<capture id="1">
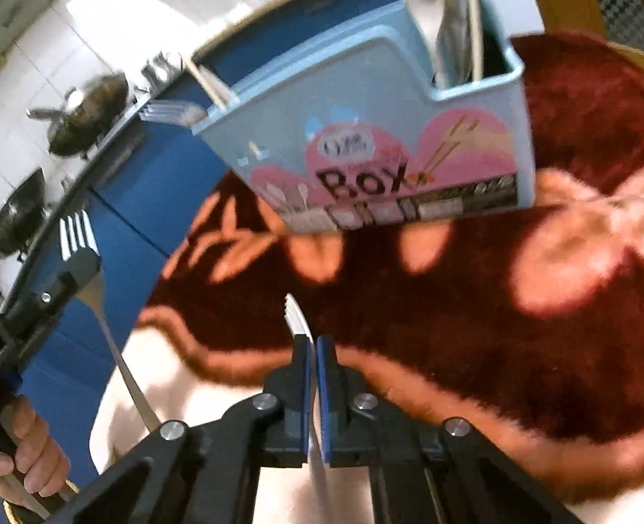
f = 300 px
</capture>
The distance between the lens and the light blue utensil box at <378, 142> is 13.7 centimeters.
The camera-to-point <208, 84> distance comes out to 18.4 centimeters.
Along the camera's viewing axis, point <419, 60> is 14.2 centimeters out.
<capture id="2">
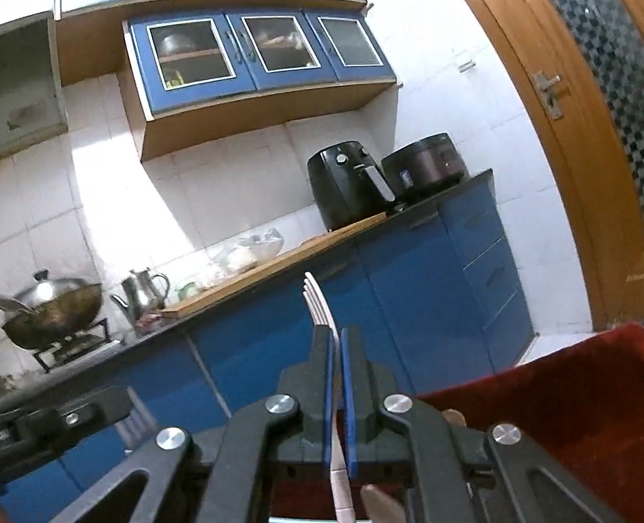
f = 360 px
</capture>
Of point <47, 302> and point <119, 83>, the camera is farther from point <119, 83>.
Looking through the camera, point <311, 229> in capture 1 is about 22.3 centimeters away.
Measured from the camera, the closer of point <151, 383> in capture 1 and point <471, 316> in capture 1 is point <471, 316> in capture 1.
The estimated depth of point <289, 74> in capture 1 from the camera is 11.6 centimeters.
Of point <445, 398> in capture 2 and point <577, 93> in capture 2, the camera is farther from point <577, 93> in capture 2.
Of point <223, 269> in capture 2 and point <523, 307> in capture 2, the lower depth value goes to point <223, 269> in capture 2.
